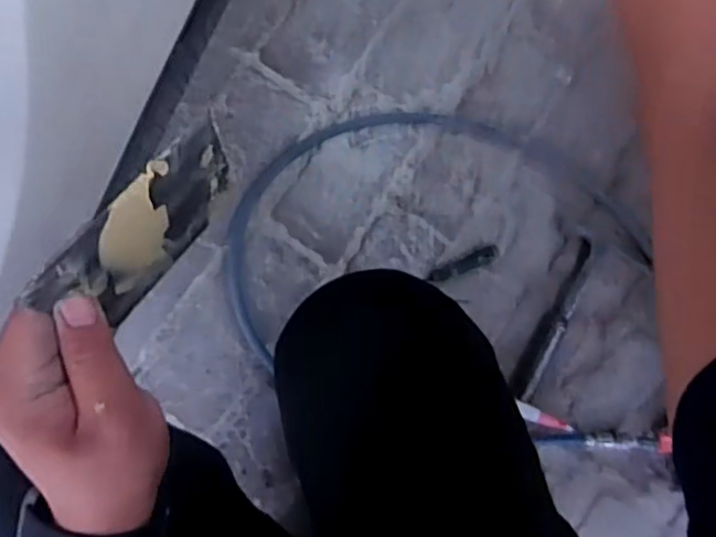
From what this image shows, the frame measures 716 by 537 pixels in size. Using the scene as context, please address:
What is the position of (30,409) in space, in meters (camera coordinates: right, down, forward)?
(-0.155, 0.068, 0.344)

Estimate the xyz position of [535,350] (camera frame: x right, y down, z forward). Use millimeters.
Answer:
(263, 121, 931)

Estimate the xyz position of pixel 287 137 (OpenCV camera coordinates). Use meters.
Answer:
(-0.096, -0.188, 0.957)

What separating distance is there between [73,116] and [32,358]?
0.217 metres

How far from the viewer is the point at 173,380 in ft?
3.158

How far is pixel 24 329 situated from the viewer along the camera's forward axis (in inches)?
13.59

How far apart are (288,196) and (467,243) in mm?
267

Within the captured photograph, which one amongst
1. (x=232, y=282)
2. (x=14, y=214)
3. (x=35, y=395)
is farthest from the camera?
(x=232, y=282)

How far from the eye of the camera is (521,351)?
3.067 ft

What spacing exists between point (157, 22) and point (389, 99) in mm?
458

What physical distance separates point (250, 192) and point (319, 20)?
266 millimetres

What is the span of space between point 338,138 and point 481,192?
22.4cm

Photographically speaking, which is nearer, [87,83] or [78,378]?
[78,378]

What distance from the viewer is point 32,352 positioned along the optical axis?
34.6cm

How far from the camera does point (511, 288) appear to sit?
952 millimetres

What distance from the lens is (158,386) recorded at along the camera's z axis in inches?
37.94

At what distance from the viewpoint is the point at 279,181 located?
953 mm

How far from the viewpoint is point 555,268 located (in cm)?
94.3

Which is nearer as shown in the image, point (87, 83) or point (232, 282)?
point (87, 83)

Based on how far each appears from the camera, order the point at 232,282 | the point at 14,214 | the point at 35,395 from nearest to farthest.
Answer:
the point at 35,395 < the point at 14,214 < the point at 232,282

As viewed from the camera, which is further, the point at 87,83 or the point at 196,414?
the point at 196,414

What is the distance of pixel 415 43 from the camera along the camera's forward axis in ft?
3.127

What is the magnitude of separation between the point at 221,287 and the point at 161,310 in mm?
84
